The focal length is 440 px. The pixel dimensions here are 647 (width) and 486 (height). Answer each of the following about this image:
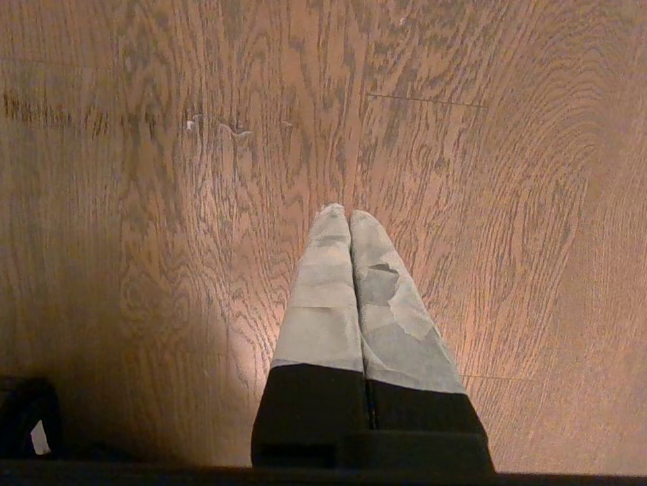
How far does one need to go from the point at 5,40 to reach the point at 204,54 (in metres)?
0.201

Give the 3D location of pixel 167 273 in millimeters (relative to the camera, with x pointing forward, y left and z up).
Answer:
(499, 182, -35)

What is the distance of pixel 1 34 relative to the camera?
1.382 feet

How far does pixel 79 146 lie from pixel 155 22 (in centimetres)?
15.2

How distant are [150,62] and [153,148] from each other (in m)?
0.087

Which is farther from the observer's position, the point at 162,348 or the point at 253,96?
the point at 162,348

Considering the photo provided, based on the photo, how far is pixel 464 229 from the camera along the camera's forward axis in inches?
19.78

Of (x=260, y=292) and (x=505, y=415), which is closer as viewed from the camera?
(x=260, y=292)

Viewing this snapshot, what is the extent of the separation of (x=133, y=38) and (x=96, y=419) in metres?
0.466

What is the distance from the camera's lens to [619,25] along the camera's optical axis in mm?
450

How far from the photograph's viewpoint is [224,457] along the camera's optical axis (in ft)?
1.873

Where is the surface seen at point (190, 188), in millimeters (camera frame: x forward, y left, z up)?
(473, 147, 59)

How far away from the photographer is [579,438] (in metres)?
0.596

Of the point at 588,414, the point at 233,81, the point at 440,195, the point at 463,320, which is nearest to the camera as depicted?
the point at 233,81

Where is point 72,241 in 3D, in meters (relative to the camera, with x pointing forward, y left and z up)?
(0.484, 0.287, 0.001)

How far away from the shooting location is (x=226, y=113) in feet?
1.487

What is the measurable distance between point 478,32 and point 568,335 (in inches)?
14.75

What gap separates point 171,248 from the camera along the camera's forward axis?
49.1cm

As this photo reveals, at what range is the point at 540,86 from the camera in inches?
18.21

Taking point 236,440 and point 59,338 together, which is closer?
point 59,338

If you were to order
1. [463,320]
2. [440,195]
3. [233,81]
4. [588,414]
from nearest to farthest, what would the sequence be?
[233,81], [440,195], [463,320], [588,414]

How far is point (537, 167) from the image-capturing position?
0.486 meters

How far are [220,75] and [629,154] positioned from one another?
0.450m
